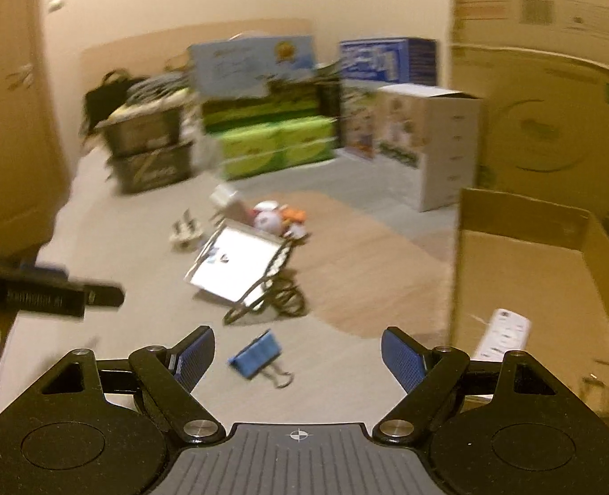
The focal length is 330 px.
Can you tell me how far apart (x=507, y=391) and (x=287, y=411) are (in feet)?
0.648

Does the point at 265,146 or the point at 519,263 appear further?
the point at 265,146

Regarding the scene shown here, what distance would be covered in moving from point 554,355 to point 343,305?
220 millimetres

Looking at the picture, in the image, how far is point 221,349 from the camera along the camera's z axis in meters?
0.286

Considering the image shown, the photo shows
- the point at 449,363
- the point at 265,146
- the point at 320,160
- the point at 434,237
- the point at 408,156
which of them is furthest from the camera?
the point at 320,160

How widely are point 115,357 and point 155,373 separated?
0.257 metres

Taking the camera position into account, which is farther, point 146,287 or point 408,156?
point 408,156

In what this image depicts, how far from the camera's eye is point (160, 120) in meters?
0.612

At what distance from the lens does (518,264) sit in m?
0.359

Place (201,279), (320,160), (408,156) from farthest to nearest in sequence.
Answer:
(320,160)
(408,156)
(201,279)

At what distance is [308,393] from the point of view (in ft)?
0.796

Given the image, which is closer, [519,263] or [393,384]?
[393,384]

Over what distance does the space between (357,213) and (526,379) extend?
1.446 feet

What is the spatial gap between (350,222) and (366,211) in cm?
4.9

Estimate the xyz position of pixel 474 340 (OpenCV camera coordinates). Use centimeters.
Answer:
(15.5, 8.4, 27.0)

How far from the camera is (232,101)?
0.645m

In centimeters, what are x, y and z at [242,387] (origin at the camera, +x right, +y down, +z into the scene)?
(-5.0, 11.2, 24.9)

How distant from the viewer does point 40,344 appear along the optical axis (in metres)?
0.279

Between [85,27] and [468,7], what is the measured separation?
1724 mm

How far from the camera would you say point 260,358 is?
265 mm

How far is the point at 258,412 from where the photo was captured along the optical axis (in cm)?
22.8

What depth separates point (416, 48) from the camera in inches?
19.80

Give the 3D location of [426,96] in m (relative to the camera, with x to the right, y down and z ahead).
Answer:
(0.171, -0.211, 0.412)
